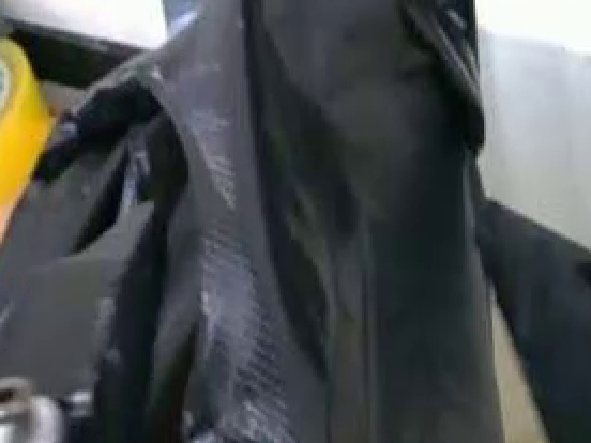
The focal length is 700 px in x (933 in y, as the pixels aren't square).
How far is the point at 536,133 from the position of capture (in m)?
0.271

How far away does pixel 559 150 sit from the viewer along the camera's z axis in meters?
0.269

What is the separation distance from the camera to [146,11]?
1.978 ft

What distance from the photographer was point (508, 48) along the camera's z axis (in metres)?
0.262

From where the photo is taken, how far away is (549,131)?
26.8cm

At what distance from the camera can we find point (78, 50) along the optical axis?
67.3cm

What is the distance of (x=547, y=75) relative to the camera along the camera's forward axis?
0.258 meters

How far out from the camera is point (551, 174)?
0.275m

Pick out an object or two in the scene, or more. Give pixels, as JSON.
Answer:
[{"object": "bag", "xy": [311, 349]}]
